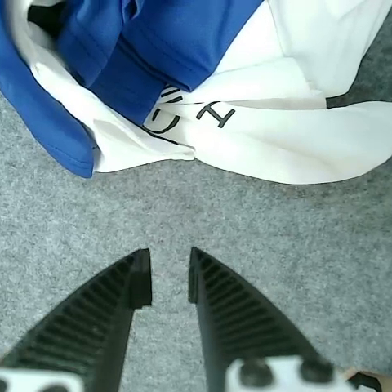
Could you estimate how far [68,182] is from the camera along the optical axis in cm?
26.0

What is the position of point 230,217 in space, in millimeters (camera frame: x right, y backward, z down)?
(23, -251, 15)

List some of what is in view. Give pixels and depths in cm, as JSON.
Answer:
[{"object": "white shirt", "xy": [305, 139], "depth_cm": 19.8}]

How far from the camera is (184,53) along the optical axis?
8.58 inches

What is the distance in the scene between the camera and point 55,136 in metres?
0.215

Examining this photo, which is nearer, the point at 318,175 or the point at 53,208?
the point at 318,175

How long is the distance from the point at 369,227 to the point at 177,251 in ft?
0.412

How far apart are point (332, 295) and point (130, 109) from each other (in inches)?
6.99

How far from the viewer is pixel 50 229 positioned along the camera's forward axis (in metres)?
0.268

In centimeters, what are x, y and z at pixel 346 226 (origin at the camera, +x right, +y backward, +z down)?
(9.6, -24.3, 2.0)

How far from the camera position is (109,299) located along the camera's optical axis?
0.334 ft

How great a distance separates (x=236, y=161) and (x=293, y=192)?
0.046 m

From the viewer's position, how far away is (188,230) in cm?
25.6

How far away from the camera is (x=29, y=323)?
285 mm

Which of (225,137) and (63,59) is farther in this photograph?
(225,137)

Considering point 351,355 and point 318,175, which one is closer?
point 318,175

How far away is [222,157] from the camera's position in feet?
0.749

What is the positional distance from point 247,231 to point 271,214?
0.020 m
